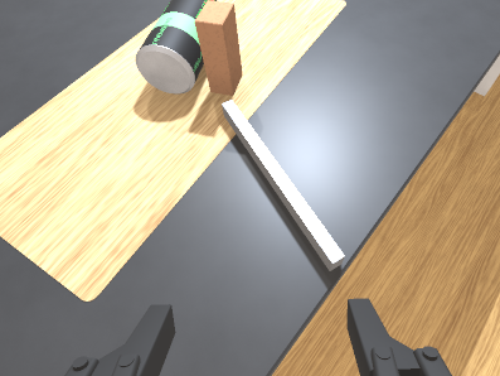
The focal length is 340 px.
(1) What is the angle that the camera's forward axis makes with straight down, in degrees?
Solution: 31
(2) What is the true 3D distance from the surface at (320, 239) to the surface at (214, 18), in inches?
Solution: 9
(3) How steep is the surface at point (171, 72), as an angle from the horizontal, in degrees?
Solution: 90
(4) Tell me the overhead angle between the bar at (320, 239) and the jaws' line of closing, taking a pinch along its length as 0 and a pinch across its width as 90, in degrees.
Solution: 61
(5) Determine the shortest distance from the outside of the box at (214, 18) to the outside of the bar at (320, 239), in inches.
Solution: 1
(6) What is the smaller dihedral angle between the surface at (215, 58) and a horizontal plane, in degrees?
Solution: 90
